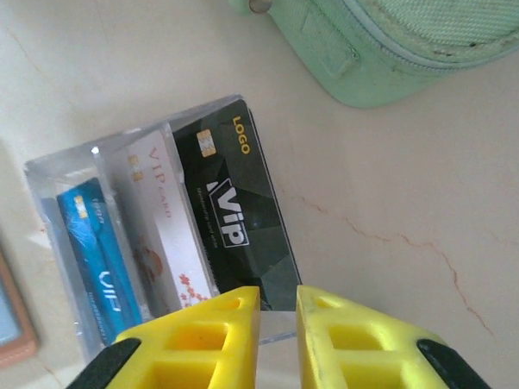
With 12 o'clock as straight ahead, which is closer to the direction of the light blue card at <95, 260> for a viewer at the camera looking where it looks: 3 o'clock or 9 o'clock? 9 o'clock.
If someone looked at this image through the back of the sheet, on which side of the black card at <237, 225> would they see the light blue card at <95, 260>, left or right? Right.
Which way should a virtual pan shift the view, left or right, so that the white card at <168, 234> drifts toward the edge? Right.
